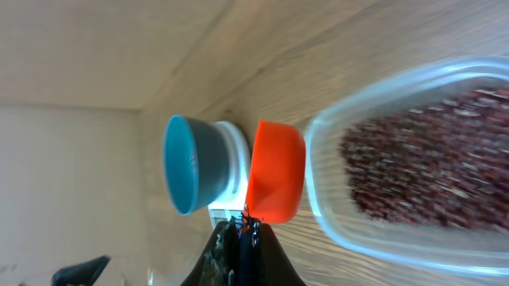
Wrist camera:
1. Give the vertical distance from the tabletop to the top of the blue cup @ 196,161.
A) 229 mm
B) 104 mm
B
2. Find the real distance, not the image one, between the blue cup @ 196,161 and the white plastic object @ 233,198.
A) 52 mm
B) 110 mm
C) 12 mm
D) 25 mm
B
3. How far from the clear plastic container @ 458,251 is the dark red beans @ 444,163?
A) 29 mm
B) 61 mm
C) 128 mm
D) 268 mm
B
